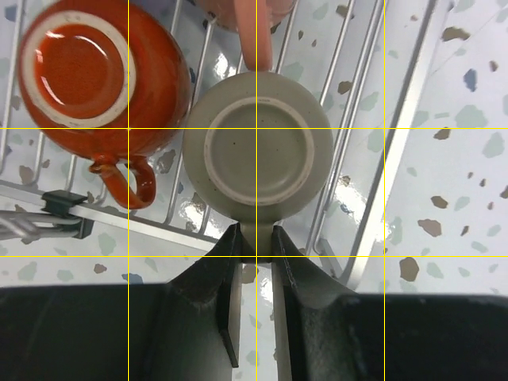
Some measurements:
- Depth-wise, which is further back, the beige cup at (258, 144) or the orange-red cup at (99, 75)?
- the orange-red cup
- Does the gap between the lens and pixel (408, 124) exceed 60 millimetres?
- yep
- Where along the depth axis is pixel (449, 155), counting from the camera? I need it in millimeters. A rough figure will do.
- ~237 millimetres
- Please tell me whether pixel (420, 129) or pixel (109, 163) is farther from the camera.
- pixel (420, 129)
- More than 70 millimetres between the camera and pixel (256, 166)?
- yep
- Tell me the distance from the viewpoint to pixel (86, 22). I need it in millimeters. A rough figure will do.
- ~133 millimetres
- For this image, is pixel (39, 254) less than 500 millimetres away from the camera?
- yep
